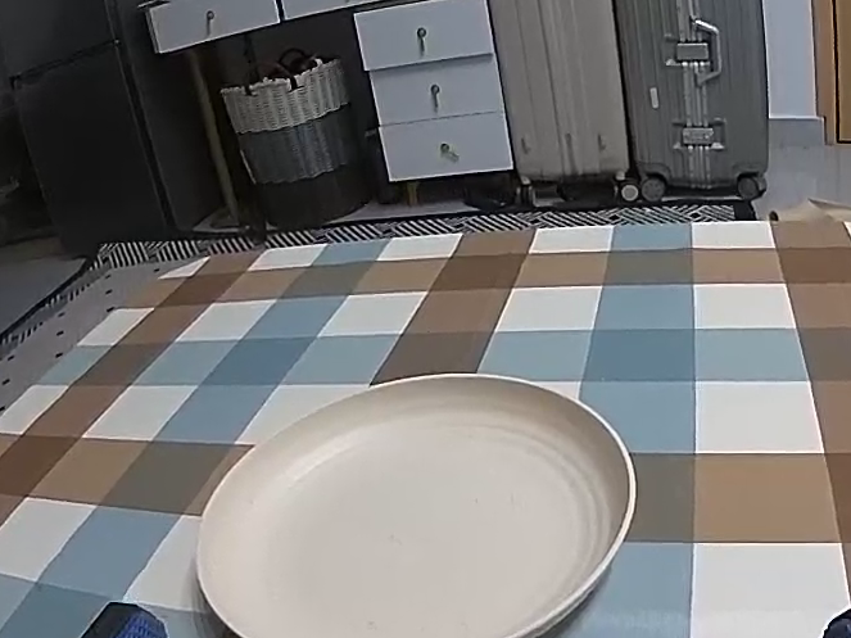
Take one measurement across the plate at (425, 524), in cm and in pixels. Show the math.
Real size ≈ 19.4 cm
Edge pixels: (204, 594), (629, 461)
Apparent size = √((629 - 204)² + (594 - 461)²) = 445 px
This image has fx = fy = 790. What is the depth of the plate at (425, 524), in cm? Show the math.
Depth = focal length · real size / apparent size = 790 · 19.4 / 445 = 34.4 cm
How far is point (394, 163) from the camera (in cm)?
200.1
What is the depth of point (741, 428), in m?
0.391
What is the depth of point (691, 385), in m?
0.430
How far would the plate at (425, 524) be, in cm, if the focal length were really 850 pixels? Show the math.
Depth = focal length · real size / apparent size = 850 · 19.4 / 445 = 37.1 cm
